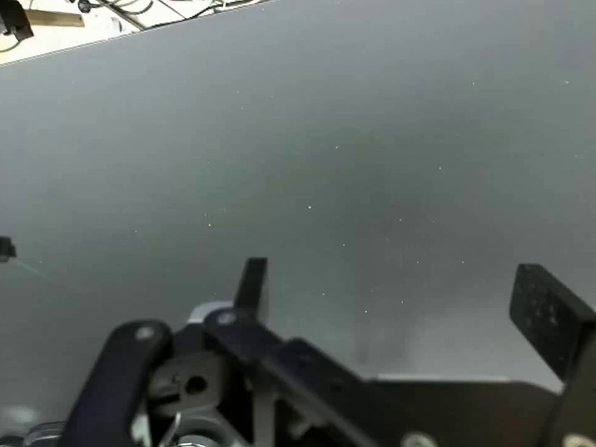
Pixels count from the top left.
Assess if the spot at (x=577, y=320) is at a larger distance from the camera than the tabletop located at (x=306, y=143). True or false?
false
